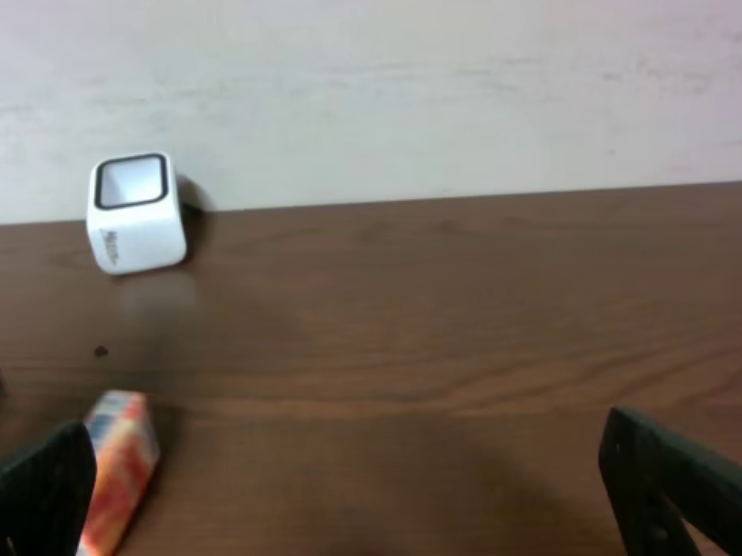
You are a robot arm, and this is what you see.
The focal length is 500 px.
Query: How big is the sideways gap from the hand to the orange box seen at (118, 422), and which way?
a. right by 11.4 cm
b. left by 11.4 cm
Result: b
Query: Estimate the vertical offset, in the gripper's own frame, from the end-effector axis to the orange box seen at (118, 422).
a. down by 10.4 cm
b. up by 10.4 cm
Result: a
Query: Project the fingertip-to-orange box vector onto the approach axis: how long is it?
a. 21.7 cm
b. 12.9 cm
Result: b
